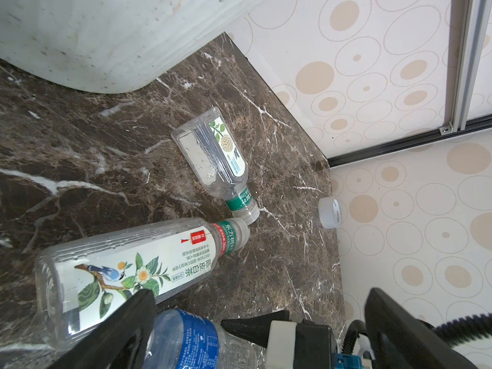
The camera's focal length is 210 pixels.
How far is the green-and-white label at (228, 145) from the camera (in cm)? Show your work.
True span ≈ 7.7 cm
Opposite edges: (215, 119), (242, 174)
Span in the image = √((242 − 215)² + (174 − 119)²) = 61 px
Depth = focal length × true span ÷ span in the image = 210 × 7.7 ÷ 61 = 26.5 cm
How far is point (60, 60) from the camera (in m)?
0.166
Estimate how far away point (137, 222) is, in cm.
22.7
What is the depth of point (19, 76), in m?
0.173
